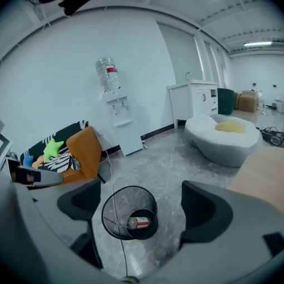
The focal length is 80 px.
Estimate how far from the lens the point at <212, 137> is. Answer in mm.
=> about 590 mm
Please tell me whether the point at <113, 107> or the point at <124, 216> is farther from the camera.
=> the point at <113, 107>
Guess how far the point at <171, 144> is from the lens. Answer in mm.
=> about 1115 mm
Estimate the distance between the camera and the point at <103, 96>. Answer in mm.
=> about 796 mm
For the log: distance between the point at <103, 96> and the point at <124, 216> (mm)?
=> about 1061 mm
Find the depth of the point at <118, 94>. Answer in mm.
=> about 839 mm
